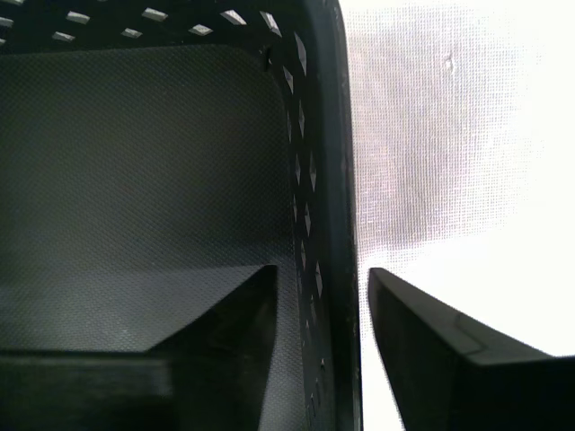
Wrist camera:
Query: Can you see whether the spot at pixel x=411, y=417 or the spot at pixel x=162, y=242 is farther from the camera?
Result: spot at pixel x=162, y=242
Query: Between the spot at pixel x=411, y=417 and the spot at pixel x=105, y=277, how far is it, in inches? Digits only.
Result: 4.0
Query: What is the distance between the camera and the spot at pixel x=83, y=82, in inches? Digits only.
Result: 4.2
Query: Which is further into the scene, the spot at pixel x=314, y=92 or the spot at pixel x=105, y=277?
Result: spot at pixel x=105, y=277
Query: Range to the spot at pixel x=294, y=407, in inches? Digits only.
Result: 5.1
Query: Work out how far the spot at pixel x=162, y=242 is from the spot at pixel x=314, y=92. [inches] Digits only.
Result: 3.1
